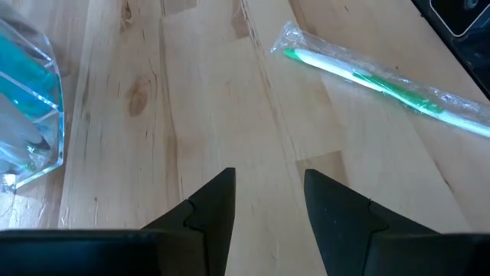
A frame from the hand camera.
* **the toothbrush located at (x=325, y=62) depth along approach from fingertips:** 3.9 in.
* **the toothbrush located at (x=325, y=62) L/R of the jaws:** Right.
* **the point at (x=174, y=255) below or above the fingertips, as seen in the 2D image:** Below.
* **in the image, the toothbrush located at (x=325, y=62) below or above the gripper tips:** Above.
